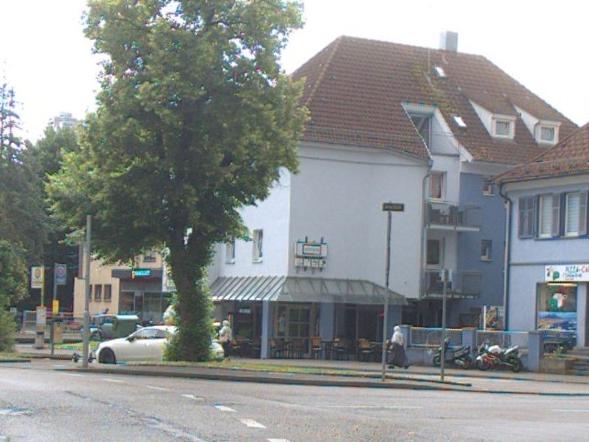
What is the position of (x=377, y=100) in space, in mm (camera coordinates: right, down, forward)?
(3776, -5233, 61511)

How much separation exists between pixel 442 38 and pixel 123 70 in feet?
111

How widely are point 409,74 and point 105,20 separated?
30.3 m

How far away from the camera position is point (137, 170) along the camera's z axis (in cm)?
3880

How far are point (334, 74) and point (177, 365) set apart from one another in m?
27.5

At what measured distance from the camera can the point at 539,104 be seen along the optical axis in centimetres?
6707

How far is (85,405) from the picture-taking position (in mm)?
21417

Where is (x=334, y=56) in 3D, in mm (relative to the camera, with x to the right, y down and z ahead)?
(1825, -7224, 62755)

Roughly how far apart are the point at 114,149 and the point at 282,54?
215 inches

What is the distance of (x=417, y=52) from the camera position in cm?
6615

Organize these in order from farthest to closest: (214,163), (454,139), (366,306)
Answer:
1. (366,306)
2. (454,139)
3. (214,163)

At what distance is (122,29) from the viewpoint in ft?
120

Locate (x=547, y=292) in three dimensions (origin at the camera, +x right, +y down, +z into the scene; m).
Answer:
(10.11, 2.73, 53.63)

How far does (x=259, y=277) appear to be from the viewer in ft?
193

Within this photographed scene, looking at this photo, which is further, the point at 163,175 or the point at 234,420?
the point at 163,175

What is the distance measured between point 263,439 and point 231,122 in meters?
19.0

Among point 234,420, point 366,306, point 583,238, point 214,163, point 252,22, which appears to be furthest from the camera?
point 366,306

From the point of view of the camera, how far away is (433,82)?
64582mm

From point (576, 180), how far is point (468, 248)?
400 inches

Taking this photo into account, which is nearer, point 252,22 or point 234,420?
point 234,420

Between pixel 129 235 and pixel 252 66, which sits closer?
pixel 252 66

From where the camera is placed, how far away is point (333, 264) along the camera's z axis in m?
57.5

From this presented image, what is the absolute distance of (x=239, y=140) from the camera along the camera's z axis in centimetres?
3586
